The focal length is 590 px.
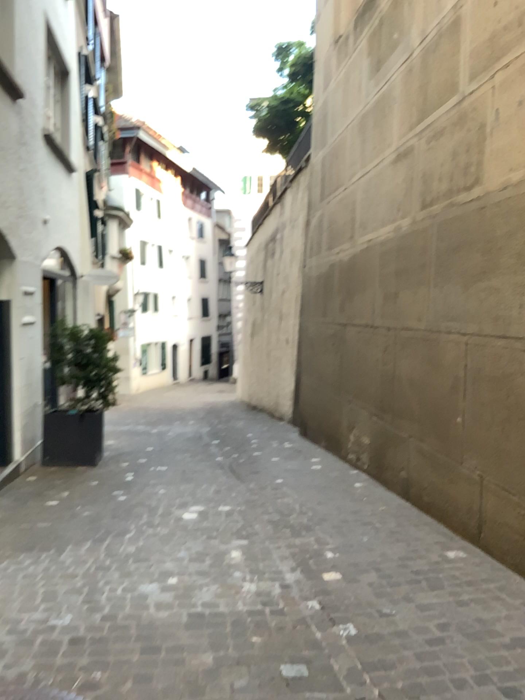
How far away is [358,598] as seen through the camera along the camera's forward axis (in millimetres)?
3035

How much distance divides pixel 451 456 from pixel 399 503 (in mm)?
857

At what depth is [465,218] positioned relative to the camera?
4.07m

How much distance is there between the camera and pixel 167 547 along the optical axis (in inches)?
147

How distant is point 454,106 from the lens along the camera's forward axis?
4.28 meters

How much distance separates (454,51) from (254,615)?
4.06 metres

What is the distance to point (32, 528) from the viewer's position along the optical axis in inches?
159

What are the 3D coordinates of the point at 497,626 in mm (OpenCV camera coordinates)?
(1089, 1308, 2701)

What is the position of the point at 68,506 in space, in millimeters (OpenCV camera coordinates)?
(-1507, 1276, 4574)

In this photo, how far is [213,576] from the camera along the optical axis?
3.29 metres

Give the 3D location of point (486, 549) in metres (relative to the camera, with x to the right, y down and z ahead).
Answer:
(1.41, 1.30, 3.66)

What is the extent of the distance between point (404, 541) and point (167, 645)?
6.24 ft

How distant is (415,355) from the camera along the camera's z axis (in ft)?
16.2

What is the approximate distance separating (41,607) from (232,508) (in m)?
1.99

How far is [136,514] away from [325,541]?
1.46 m

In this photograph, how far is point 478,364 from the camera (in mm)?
3805

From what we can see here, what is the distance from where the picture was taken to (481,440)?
3.77 m

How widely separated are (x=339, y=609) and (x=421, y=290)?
9.03 feet
